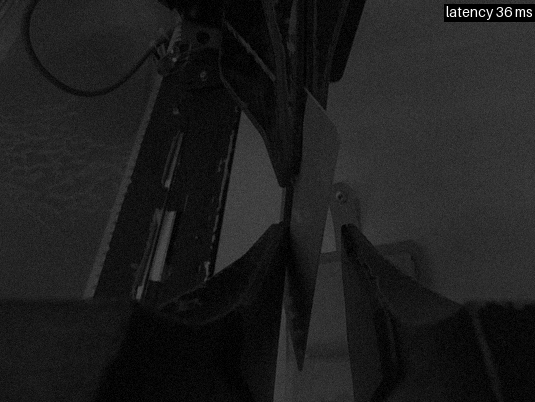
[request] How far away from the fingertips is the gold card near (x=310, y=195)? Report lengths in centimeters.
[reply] 3.4 cm
